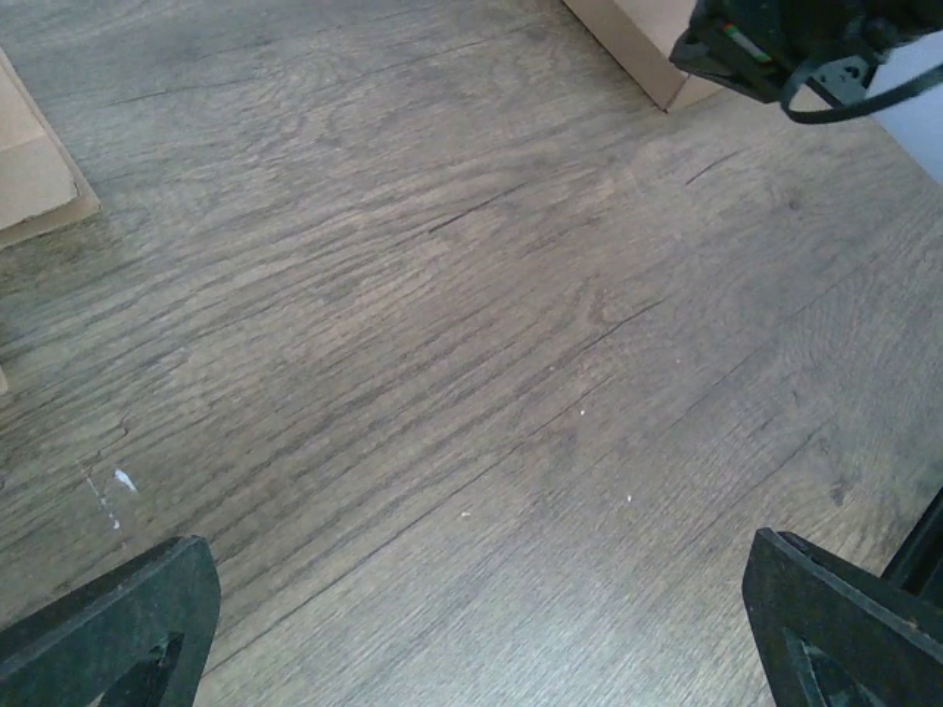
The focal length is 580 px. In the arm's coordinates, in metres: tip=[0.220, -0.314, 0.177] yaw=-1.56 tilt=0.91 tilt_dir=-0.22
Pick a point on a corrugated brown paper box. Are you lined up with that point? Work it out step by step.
Corrugated brown paper box: at (640, 30)
Spot straight below the gripper: (368, 605)
Error right in the image: about 0.157 m
Error up in the image: about 0.369 m
Image right, in the arm's axes = (cos(yaw), sin(yaw)) = (cos(-1.56), sin(-1.56)) = (0.011, -1.000)
Image up, in the arm's axes = (-sin(yaw), cos(yaw)) = (1.000, 0.011)
Move = error right * image right + error up * image up = 0.157 * (0.011, -1.000) + 0.369 * (1.000, 0.011) = (0.371, -0.153) m
Target = tip + move = (0.220, -0.314) + (0.371, -0.153) = (0.591, -0.467) m
Length of the move = sqrt(0.371^2 + (-0.153)^2) = 0.401 m
Lined up (within 0.02 m)? 0.401 >= 0.02, so no
